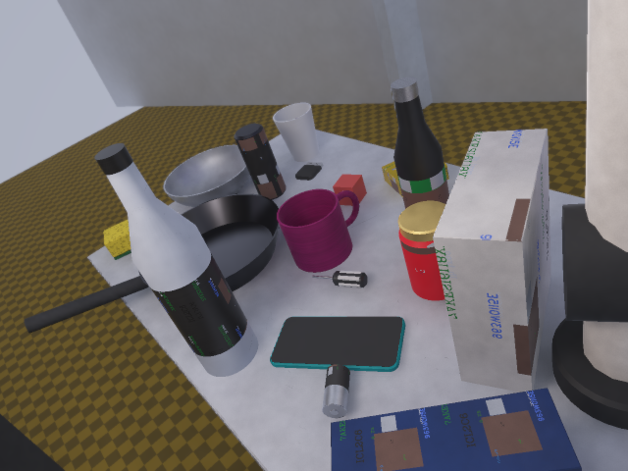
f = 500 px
In this picture, how far from the camera is the surface at (246, 253)? Tell me briefly. -> 31.7 inches from the camera.
Between the bottle at (181, 271) and the block at (352, 185), which is at greater depth? Tell me briefly. -> That would be the block.
Could you estimate how far the bowl at (207, 177) is from the camera? Tell me briefly. -> Around 41.3 inches.
Find which of the surface at (398, 439) and the phone at (340, 342) lies farther from the camera. Tell me briefly. -> It's the phone at (340, 342).
Which is the far one, the surface at (508, 388) or the surface at (524, 440)? Tell me briefly. -> Farther: the surface at (508, 388)
